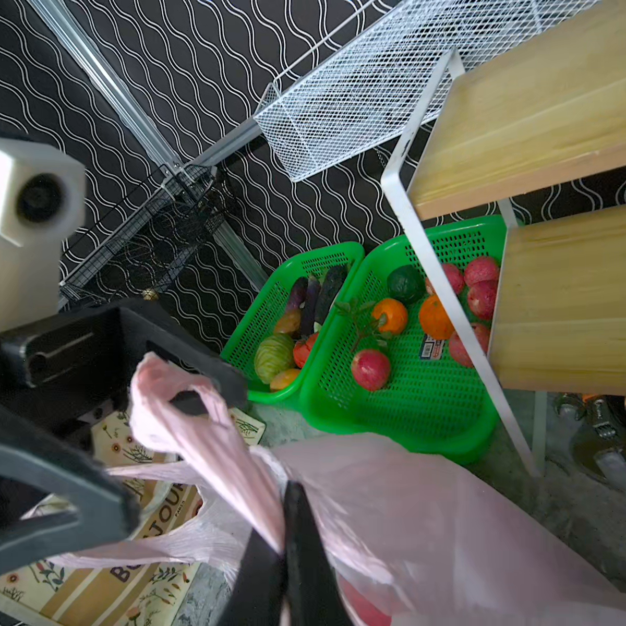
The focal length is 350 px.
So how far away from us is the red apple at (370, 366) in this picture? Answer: 53.5 centimeters.
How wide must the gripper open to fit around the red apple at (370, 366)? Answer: 5.9 centimeters.
